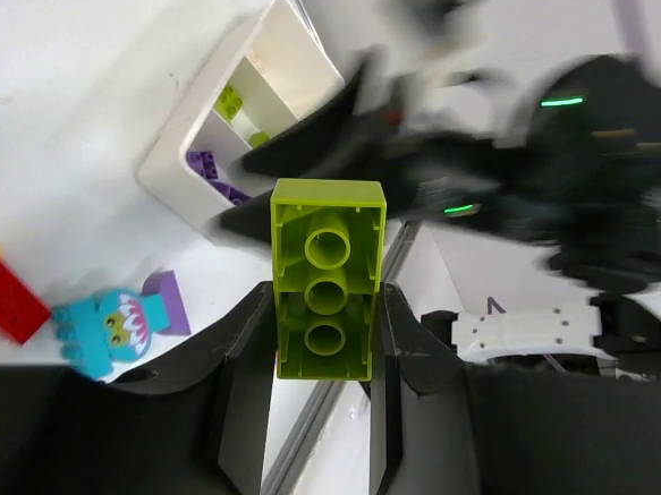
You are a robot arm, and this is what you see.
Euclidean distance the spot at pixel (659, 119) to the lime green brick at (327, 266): 17.3 cm
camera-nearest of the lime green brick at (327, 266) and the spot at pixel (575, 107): the lime green brick at (327, 266)
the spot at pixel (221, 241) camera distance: 49.4 cm
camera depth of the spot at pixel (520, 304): 94.1 cm
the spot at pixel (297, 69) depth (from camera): 56.8 cm
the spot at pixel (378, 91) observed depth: 27.5 cm
